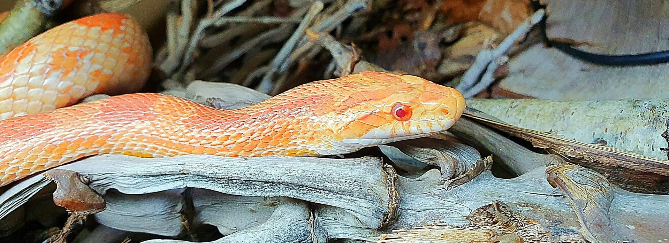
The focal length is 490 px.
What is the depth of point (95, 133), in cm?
14.4
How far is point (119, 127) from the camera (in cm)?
14.5
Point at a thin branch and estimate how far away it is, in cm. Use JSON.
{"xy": [492, 56], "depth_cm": 18.8}
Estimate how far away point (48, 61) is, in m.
0.163
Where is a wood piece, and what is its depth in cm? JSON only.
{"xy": [251, 179], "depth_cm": 12.1}
